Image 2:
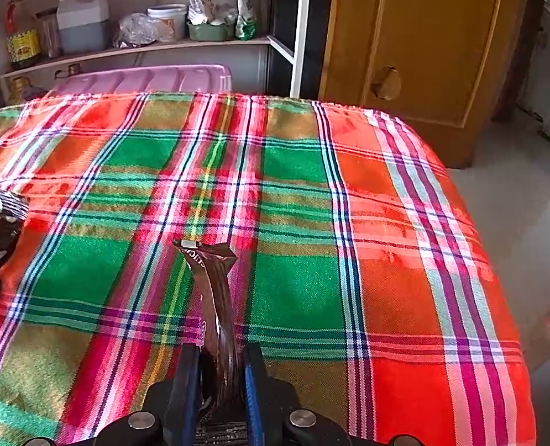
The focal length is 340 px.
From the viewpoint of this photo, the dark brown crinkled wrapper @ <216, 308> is 118 mm away.
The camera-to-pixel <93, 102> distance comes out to 274 mm.
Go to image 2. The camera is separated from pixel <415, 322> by 149 mm.
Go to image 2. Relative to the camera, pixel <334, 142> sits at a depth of 262 mm.
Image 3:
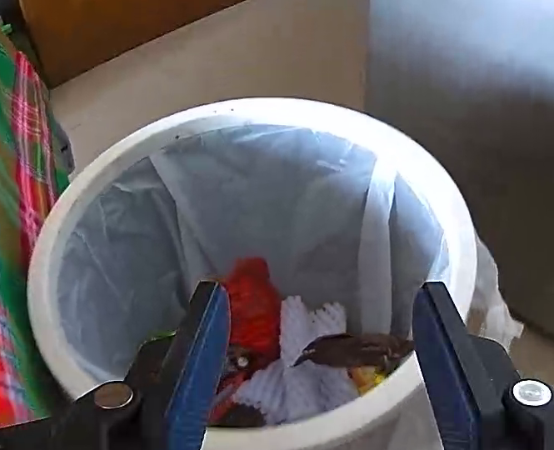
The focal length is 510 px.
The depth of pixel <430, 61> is 579 mm.
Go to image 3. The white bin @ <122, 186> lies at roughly 332 mm from the camera.
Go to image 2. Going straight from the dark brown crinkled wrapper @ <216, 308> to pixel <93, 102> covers 261 mm.
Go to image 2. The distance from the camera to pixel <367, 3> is 830 mm.
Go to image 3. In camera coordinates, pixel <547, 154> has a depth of 518 mm.
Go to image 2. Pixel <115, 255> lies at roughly 158 mm from the camera.
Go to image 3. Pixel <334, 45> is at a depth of 1367 mm.
